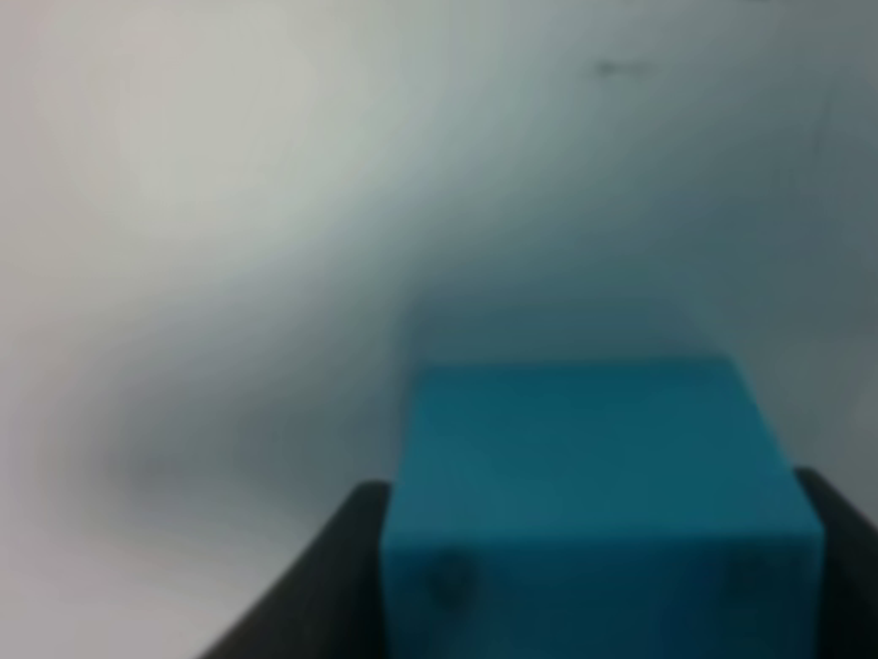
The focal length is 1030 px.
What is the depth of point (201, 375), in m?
0.123
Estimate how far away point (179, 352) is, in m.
0.121
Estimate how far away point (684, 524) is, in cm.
9.3
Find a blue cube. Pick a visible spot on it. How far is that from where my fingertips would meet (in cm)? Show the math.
Where the fingertips would meet: at (565, 526), depth ≈ 12.0 cm
Blue cube: at (595, 517), depth ≈ 9.4 cm
Forward = object depth − fingertip depth = 9.4 − 12.0 = -2.6 cm
Right of the fingertips ≈ 0.2 cm
Down from the fingertips ≈ -0.7 cm
Straight-line distance = √(forward² + right² + down²) = √((-2.6)² + 0.2² + (-0.7)²) = 2.7 cm
